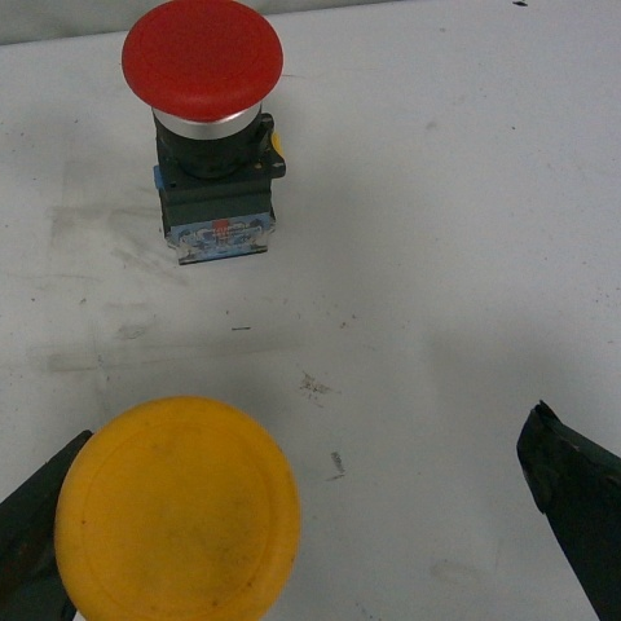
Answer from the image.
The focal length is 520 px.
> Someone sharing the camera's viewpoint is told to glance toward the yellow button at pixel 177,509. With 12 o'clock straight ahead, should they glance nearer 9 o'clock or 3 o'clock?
9 o'clock
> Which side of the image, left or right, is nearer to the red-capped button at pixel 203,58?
left
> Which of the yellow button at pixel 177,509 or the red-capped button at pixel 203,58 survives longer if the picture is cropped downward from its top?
the yellow button
